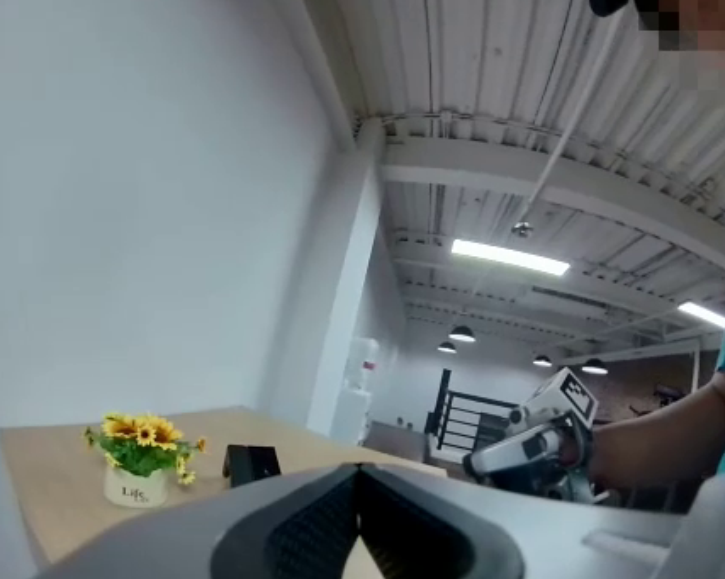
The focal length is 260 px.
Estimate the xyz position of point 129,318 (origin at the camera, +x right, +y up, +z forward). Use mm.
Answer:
(-630, -50, 547)

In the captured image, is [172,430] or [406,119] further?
[406,119]

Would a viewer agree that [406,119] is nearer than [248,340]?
No

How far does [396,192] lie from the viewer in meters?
2.548

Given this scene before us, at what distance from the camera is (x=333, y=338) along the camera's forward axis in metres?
1.436

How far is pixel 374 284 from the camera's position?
3.148m

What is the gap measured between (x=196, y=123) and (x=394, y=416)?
4.765 metres

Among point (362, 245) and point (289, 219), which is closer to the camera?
point (289, 219)

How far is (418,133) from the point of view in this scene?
1828 mm

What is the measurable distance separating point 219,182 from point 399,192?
2005mm

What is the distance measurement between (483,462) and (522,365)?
508.3 cm

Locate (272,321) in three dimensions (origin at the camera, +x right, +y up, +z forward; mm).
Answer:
(-449, -153, 1229)

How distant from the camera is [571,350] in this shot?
4352 millimetres

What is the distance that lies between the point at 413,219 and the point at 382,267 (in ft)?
2.374

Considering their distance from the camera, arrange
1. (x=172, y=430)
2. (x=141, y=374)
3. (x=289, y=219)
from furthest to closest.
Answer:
(x=289, y=219)
(x=141, y=374)
(x=172, y=430)

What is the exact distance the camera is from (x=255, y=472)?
1.293 ft

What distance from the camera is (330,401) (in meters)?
1.508

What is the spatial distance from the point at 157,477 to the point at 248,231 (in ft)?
2.995

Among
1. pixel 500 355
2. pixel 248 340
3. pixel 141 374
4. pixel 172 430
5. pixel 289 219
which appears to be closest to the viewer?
pixel 172 430

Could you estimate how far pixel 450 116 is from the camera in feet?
5.176

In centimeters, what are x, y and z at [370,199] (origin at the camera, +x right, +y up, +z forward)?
(6.0, 61.4, 175.4)

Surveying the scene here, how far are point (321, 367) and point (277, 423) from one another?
44.2 cm

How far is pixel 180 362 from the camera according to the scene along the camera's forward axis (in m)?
0.716
